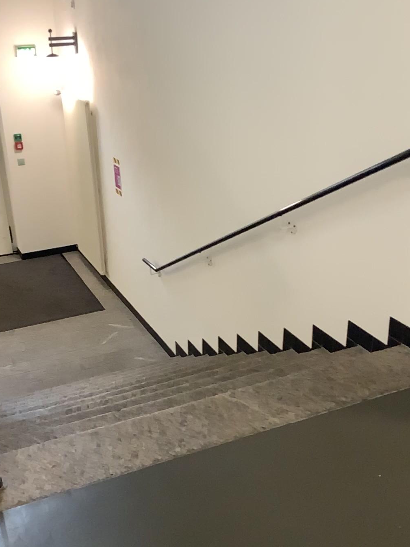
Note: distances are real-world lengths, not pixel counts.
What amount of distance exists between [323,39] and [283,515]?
2185 millimetres

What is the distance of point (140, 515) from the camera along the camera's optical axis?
6.53 feet

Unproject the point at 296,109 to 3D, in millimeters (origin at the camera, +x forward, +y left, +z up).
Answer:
(3410, -475, 853)

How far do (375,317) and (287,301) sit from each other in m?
0.81

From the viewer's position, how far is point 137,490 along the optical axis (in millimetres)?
2097

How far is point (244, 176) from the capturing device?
406 cm

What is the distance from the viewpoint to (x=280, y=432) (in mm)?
2389

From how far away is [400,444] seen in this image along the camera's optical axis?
2300 millimetres

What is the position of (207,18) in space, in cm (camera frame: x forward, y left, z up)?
(416, -2, 162)

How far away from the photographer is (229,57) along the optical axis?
3.97 metres

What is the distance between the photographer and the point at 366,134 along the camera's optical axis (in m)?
2.95

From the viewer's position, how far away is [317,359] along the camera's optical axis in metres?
3.03

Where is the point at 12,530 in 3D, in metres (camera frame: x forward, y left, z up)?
(1.93, 0.59, -0.78)

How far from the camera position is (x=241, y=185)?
162 inches

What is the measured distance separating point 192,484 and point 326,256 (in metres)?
1.67

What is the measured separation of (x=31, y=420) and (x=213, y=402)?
87cm

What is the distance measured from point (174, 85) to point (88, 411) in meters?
2.74
